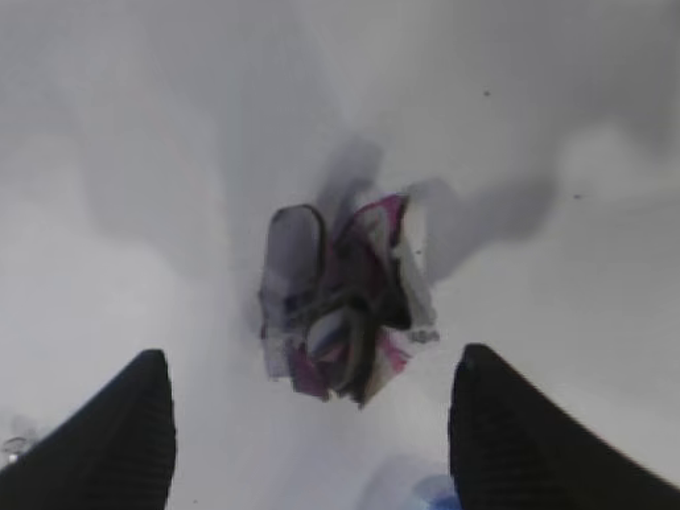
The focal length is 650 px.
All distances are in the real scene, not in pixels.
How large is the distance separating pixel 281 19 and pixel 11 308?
9.3cm

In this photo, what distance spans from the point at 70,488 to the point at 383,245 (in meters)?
0.08

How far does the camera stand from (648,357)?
161 millimetres

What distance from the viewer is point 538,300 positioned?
15.6 centimetres

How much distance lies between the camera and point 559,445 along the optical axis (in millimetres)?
86

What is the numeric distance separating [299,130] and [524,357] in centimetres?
7.7

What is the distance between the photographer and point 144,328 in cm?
15.5

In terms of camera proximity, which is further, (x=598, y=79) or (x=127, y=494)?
(x=598, y=79)

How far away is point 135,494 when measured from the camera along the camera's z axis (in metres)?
0.10

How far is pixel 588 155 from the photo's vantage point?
0.15m

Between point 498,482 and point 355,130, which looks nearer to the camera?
point 498,482

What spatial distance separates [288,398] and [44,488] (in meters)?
0.09

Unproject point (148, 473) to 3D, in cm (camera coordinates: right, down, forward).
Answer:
(-3.0, 3.4, 10.3)

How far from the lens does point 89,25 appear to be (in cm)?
13.5

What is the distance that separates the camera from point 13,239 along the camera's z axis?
14.8 cm

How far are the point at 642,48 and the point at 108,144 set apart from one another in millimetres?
118

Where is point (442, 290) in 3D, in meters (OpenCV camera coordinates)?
(0.024, 0.008, 0.155)

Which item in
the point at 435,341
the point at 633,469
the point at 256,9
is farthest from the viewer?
the point at 435,341

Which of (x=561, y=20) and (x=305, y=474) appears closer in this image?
(x=561, y=20)

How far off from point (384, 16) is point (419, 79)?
0.01 metres

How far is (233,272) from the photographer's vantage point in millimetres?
152

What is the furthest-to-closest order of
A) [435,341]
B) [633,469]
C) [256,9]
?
1. [435,341]
2. [256,9]
3. [633,469]

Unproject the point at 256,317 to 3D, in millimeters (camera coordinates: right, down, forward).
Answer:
(-20, 15, 155)
